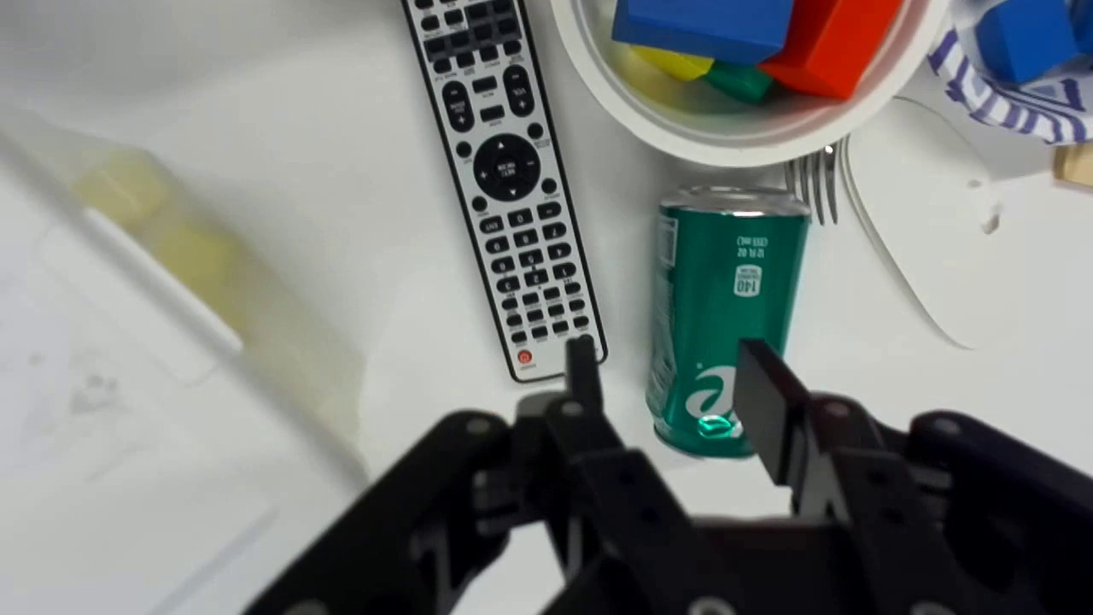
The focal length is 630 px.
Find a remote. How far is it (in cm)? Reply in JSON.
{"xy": [472, 32], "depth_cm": 26.6}
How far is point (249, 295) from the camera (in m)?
0.30
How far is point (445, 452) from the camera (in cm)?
11.0
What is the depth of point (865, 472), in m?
0.10
